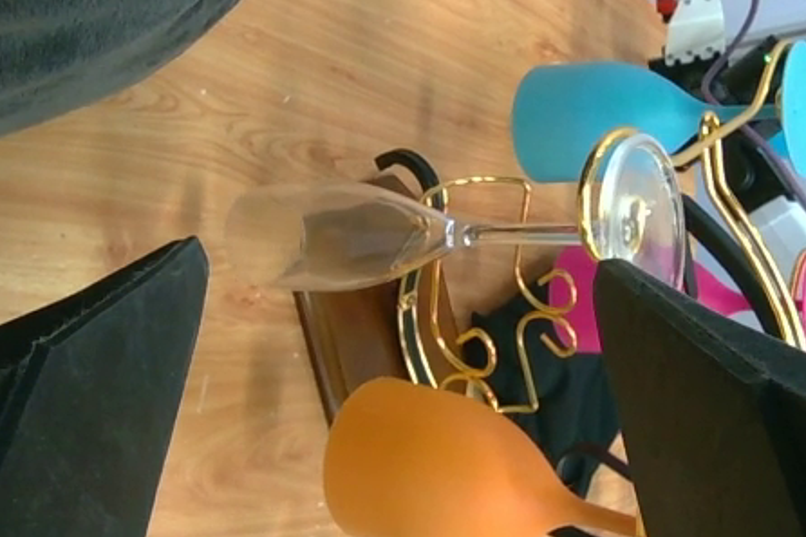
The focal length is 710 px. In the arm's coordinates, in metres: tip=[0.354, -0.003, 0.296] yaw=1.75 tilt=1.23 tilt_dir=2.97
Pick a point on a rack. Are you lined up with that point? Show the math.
Rack: pixel (441, 329)
Spot straight below the gripper: (1, 290)
Offset right in the image ≈ 0.303 m
Offset up in the image ≈ -0.013 m
Image right, in the arm's axes = (cos(yaw), sin(yaw)) = (cos(1.75), sin(1.75)) = (-0.178, 0.984)
Image up, in the arm's axes = (-sin(yaw), cos(yaw)) = (-0.984, -0.178)
Move = offset right · image right + offset up · image up = 0.303 · (-0.178, 0.984) + (-0.013) · (-0.984, -0.178) = (-0.041, 0.300) m
Target = tip + move = (0.354, -0.003) + (-0.041, 0.300) = (0.313, 0.297) m
Length of the move = √((-0.041)² + 0.300²) = 0.303 m
Lined up (within 0.02 m)? 0.303 ≥ 0.02, so no
